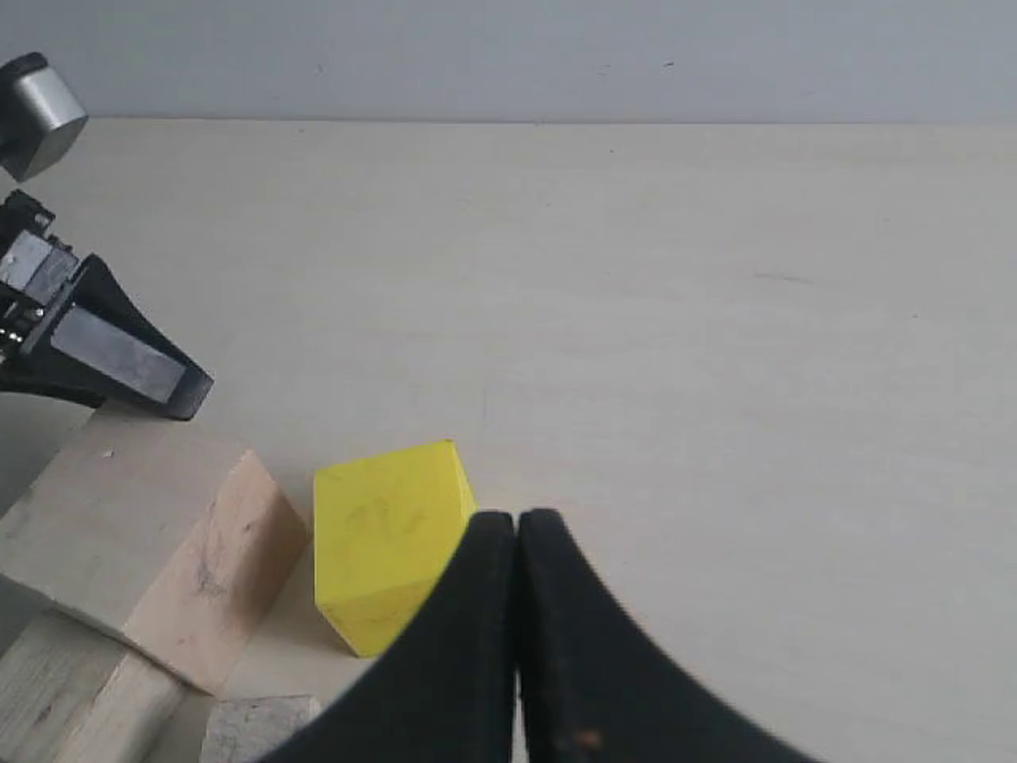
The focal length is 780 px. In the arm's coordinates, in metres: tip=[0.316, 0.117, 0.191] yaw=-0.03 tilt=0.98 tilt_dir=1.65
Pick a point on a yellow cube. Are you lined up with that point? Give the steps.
Yellow cube: at (393, 512)
Going straight down, the gripper lands: below the image
Offset right in the image ≈ -0.070 m
Offset up in the image ≈ 0.084 m
Image right, in the arm's axes = (cos(yaw), sin(yaw)) = (cos(-0.03), sin(-0.03)) = (1.000, -0.030)
Image up, in the arm's axes = (-sin(yaw), cos(yaw)) = (0.030, 1.000)
Move = offset right × image right + offset up × image up = -0.070 × (1.000, -0.030) + 0.084 × (0.030, 1.000) = (-0.067, 0.086) m
New position = tip + move = (0.316, 0.117) + (-0.067, 0.086) = (0.249, 0.203) m
Distance to move = √((-0.067)² + 0.086²) = 0.109 m
Lined up (within 0.02 m)? 0.109 ≥ 0.02, so no
